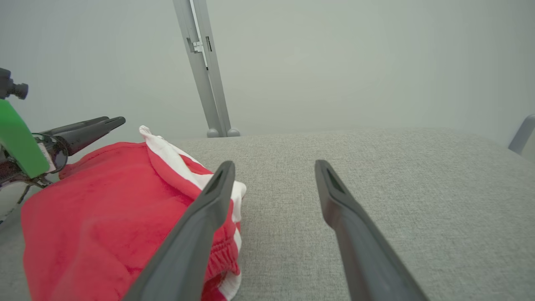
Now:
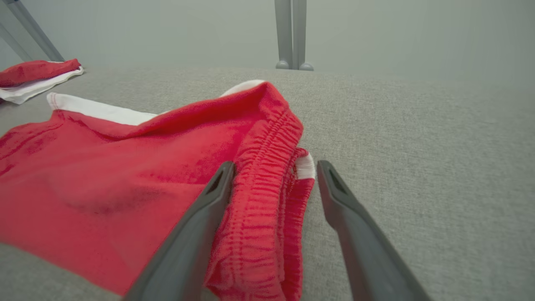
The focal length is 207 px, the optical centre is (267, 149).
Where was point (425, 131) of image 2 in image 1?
[289, 172]
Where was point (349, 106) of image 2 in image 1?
[239, 162]
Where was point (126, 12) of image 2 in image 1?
[58, 99]
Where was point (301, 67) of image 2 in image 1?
[229, 132]
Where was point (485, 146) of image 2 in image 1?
hidden
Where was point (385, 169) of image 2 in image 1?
[254, 206]
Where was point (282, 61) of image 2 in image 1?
[212, 129]
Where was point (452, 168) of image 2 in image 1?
[302, 196]
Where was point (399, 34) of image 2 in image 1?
[296, 101]
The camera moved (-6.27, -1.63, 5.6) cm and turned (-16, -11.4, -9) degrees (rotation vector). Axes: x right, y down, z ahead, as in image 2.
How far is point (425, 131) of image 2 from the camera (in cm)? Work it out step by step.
In image 1: (289, 172)
Lens distortion: small
Corrected for the turn = (289, 172) rotated by (16, 11.4, 9) degrees = (333, 120)
Disparity in x = 333 - 425 = -92 px
Pixels from centre = 333 - 267 = 66 px
Depth = (focal length * move right - pixels from centre * move ahead) / disparity = (207 * (-6.27) - 66 * 5.6) / (-92) = (-1297.89 - 369.6) / (-92) = -1667.49 / (-92) = 18.1 cm
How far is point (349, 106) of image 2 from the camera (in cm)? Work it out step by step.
In image 1: (239, 162)
Lens distortion: small
Corrected for the turn = (239, 162) rotated by (16, 11.4, 9) degrees = (283, 102)
Disparity in x = 283 - 349 = -66 px
Pixels from centre = 283 - 267 = 16 px
Depth = (focal length * move right - pixels from centre * move ahead) / disparity = (207 * (-6.27) - 16 * 5.6) / (-66) = (-1297.89 - 89.6) / (-66) = -1387.49 / (-66) = 21.0 cm
